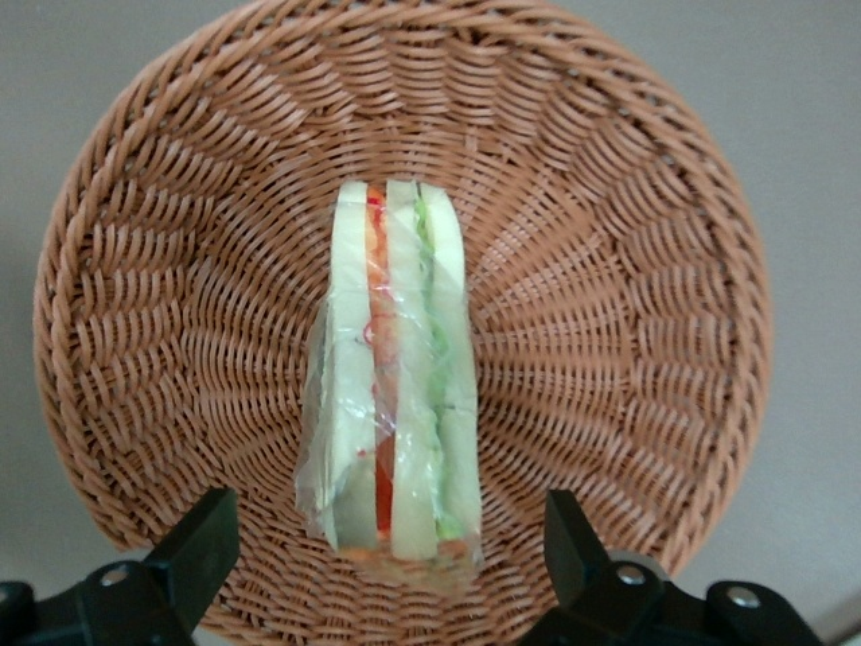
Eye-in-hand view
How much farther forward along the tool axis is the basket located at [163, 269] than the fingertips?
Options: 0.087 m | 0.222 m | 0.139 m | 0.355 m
0.087 m

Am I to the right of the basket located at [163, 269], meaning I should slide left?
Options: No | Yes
Yes

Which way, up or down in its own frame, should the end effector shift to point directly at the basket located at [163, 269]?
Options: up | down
up

